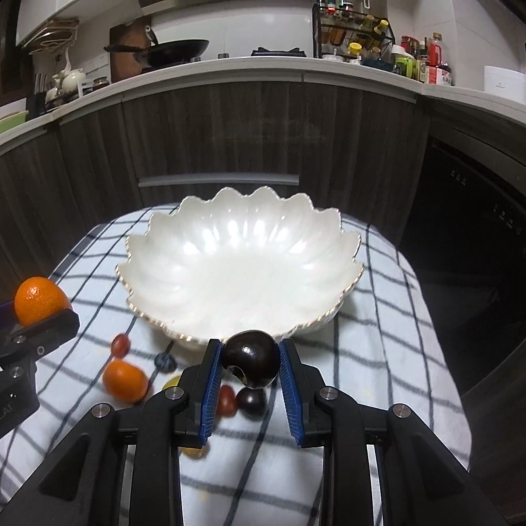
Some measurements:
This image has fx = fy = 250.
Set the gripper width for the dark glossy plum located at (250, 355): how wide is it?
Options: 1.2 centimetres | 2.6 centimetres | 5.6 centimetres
2.6 centimetres
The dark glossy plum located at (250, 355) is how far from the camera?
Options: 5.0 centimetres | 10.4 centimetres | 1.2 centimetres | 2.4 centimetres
10.4 centimetres
